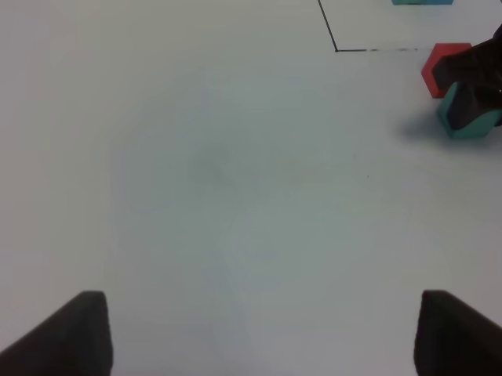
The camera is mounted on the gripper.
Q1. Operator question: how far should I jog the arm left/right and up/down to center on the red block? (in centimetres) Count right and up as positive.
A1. [+18.8, +1.6]

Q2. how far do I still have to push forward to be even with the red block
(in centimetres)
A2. 40.1

